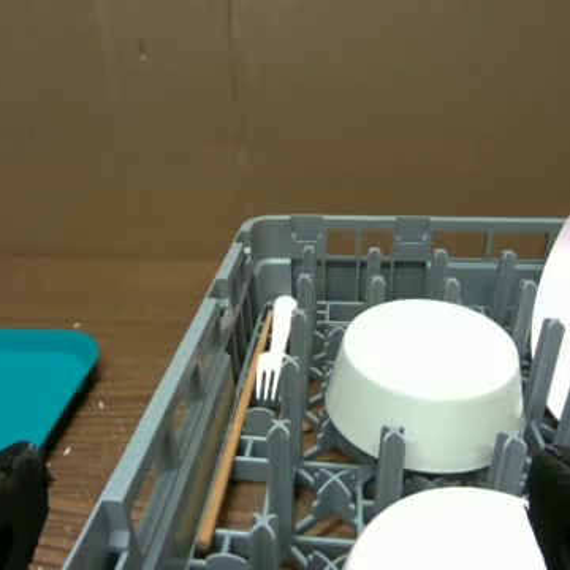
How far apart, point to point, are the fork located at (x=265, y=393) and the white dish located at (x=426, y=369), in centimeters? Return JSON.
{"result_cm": 12.6}
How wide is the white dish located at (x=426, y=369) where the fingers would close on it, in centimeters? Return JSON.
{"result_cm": 10.3}
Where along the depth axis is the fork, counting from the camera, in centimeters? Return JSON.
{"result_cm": 35.6}
